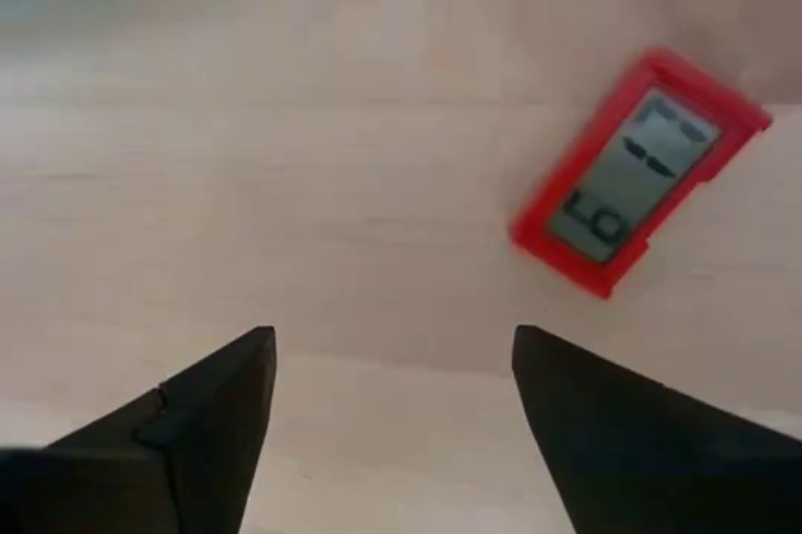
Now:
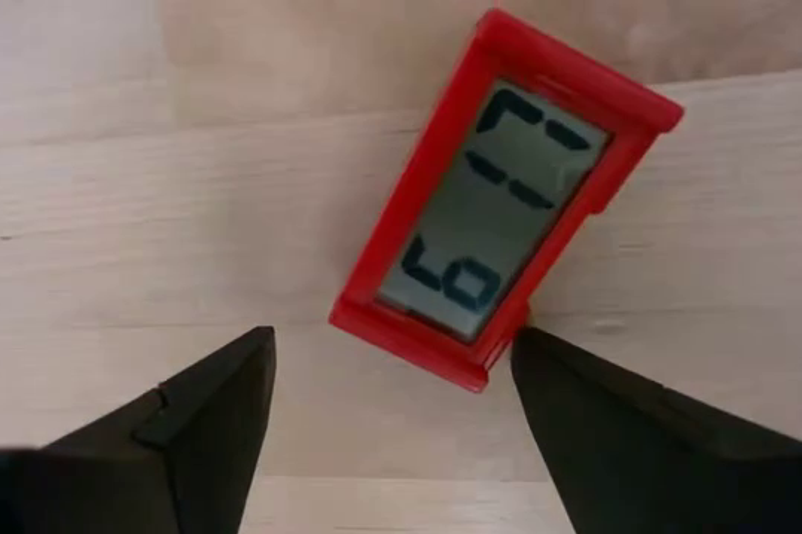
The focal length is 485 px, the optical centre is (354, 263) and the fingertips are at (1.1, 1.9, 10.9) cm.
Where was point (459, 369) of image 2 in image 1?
[592, 282]
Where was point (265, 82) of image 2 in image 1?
[486, 79]
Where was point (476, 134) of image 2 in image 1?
[631, 124]
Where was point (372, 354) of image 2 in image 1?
[525, 270]
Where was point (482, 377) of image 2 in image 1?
[608, 289]
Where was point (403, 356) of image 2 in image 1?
[558, 269]
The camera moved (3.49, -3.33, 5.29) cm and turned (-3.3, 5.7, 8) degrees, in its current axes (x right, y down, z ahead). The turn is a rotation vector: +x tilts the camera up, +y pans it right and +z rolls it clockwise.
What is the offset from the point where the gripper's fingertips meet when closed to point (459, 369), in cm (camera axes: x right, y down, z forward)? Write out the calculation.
Match in image 1: (592, 282)
Lens distortion: small
With the camera's turn undone = (592, 282) rotated by (3.3, -5.7, -8) degrees = (534, 225)
Parallax in y = 225 - 369 = -144 px
Pixels from centre = 225 - 263 = -38 px
Depth = (focal length × move down - pixels from centre × move ahead) / parallax = (485 × (-3.33) - (-38) × 5.29) / (-144) = (-1615.05 - (-201.02)) / (-144) = -1414.03 / (-144) = 9.8 cm
Right of the camera = (x - centre x) × depth / focal length = (459 - 354) × 9.8 / 485 = 2.1 cm
Down from the camera = (y - centre y) × depth / focal length = (369 - 263) × 9.8 / 485 = 2.1 cm
From the fingertips = (right, down, depth) - fingertips = (2.1, 2.1, 9.8) - (1.1, 1.9, 10.9) = (1.0, 0.2, -1.1) cm
Is that point where the fingertips would close? yes
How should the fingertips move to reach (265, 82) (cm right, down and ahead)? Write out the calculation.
Match in image 1: (486, 79)
Lens distortion: small
With the camera's turn undone = (486, 79) rotated by (3.3, -5.7, -8) degrees = (409, 37)
Parallax in x = 409 - 265 = 144 px
Pixels from centre = 409 - 354 = 55 px
Depth = (focal length × move right - pixels from centre × move ahead) / parallax = (485 × 3.49 - 55 × 5.29) / 144 = (1692.65 - 290.95) / 144 = 1401.7 / 144 = 9.7 cm
Right of the camera = (x - centre x) × depth / focal length = (265 - 354) × 9.7 / 485 = -1.8 cm
Down from the camera = (y - centre y) × depth / focal length = (82 - 263) × 9.7 / 485 = -3.6 cm
From the fingertips = (right, down, depth) - fingertips = (-1.8, -3.6, 9.7) - (1.1, 1.9, 10.9) = (-2.9, -5.5, -1.2) cm
Is that point where the fingertips would close? no
